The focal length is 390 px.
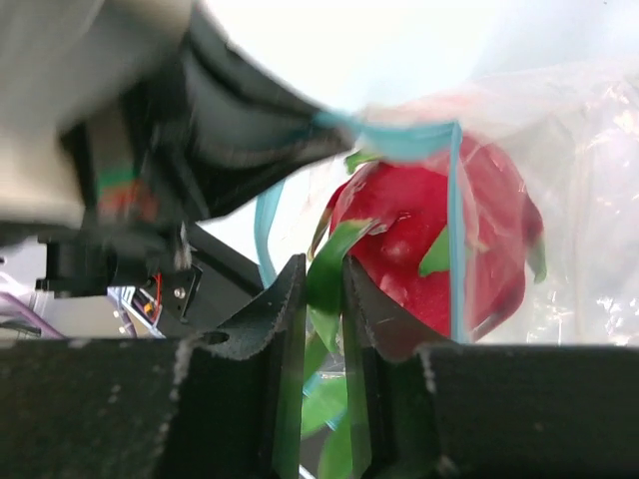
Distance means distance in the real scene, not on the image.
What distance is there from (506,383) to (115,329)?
64.4 centimetres

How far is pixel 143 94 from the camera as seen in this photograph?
90 millimetres

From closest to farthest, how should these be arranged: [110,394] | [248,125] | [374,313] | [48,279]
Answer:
[110,394] < [374,313] < [248,125] < [48,279]

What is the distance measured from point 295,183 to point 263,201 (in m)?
0.22

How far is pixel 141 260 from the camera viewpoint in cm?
50.1

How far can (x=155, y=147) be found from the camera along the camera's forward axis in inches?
3.59

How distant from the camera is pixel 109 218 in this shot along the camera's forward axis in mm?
96

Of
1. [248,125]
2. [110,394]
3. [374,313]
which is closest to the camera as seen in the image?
[110,394]

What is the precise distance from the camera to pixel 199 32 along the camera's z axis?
0.11 metres

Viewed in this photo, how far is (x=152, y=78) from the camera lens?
91 mm

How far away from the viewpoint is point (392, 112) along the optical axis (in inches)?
13.45

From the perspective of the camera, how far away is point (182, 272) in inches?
19.80

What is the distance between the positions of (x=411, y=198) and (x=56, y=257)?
1.320 feet

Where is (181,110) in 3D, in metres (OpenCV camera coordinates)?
(-0.034, -0.028, 0.093)

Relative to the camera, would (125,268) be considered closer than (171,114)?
No

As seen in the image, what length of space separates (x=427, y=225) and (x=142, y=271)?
0.44 metres

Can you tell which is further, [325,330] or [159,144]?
[325,330]

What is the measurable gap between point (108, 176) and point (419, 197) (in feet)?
0.40

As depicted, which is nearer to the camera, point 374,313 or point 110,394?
point 110,394

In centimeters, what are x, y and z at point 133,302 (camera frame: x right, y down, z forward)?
(-26.7, 11.1, 53.2)

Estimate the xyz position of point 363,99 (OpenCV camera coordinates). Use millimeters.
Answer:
(39, -117, 359)

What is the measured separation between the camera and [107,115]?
8.7 cm
